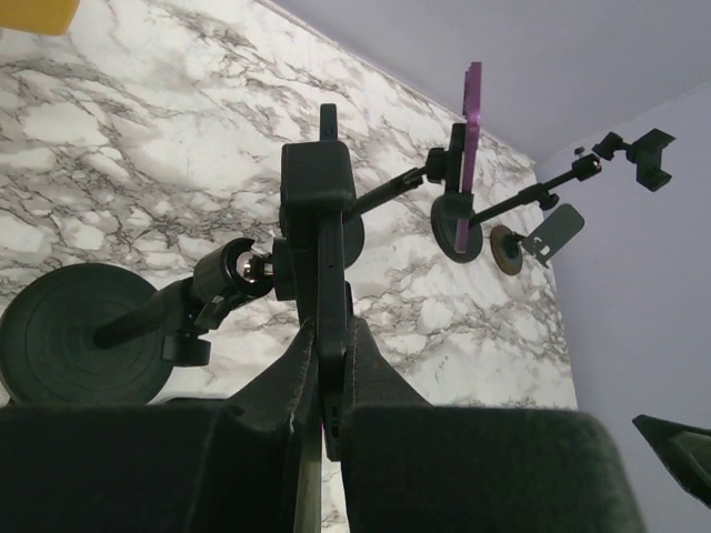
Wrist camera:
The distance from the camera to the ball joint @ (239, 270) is 7.0 in.
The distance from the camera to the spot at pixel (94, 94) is 15.0 in.
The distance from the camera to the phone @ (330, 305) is 4.7 in.
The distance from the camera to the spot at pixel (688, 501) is 27.3 in.
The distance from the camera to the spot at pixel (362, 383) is 3.4 in.
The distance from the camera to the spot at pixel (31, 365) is 10.4 in.
